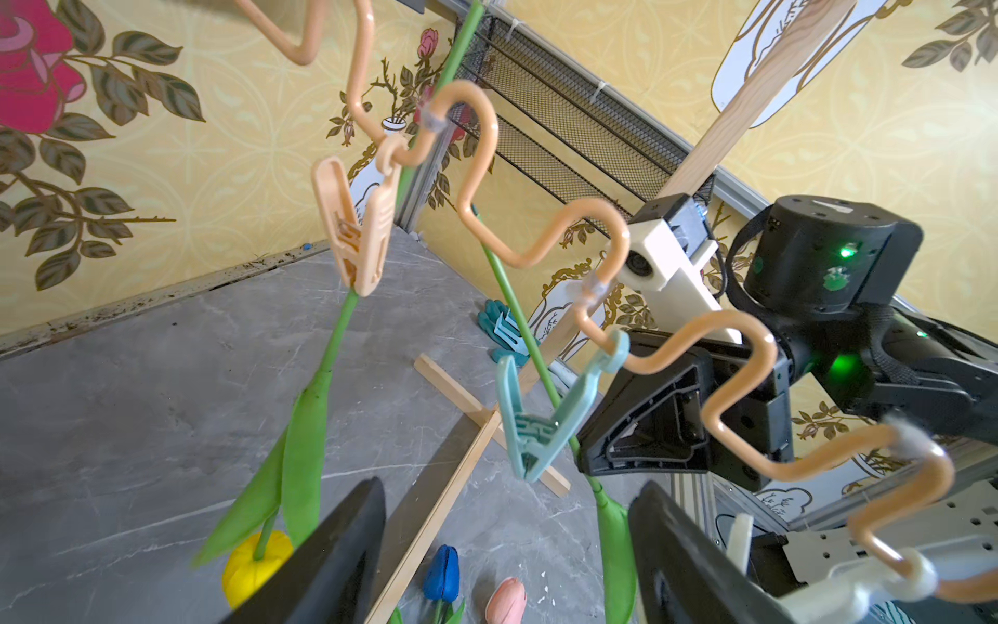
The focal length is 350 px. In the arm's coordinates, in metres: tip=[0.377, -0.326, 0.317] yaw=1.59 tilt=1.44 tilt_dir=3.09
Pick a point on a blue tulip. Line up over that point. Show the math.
Blue tulip: at (442, 586)
Spot straight below the gripper: below the picture
Gap right in the picture ≈ 0.088 m
Gap up in the picture ≈ 0.071 m
Picture right, in the arm's axes = (cos(yaw), sin(yaw)) = (cos(1.59), sin(1.59)) = (-0.019, 1.000)
Picture up, in the arm's axes = (-sin(yaw), cos(yaw)) = (-1.000, -0.019)
Move = gap right · picture right + gap up · picture up = 0.088 · (-0.019, 1.000) + 0.071 · (-1.000, -0.019) = (-0.073, 0.087) m
New position = tip + move = (0.377, -0.326) + (-0.073, 0.087) = (0.304, -0.239) m
Length of the move = √((-0.073)² + 0.087²) = 0.114 m
Lined up before the move (within 0.02 m)? 0.114 ≥ 0.02, so no
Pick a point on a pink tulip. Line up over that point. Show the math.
Pink tulip: at (507, 603)
Spot straight below the gripper: below the picture
Gap right in the picture ≈ 0.156 m
Gap up in the picture ≈ 0.068 m
Picture right, in the arm's axes = (cos(yaw), sin(yaw)) = (cos(1.59), sin(1.59)) = (-0.019, 1.000)
Picture up, in the arm's axes = (-sin(yaw), cos(yaw)) = (-1.000, -0.019)
Move = gap right · picture right + gap up · picture up = 0.156 · (-0.019, 1.000) + 0.068 · (-1.000, -0.019) = (-0.071, 0.155) m
New position = tip + move = (0.377, -0.326) + (-0.071, 0.155) = (0.306, -0.171) m
Length of the move = √((-0.071)² + 0.155²) = 0.170 m
Lined up before the move (within 0.02 m)? 0.170 ≥ 0.02, so no
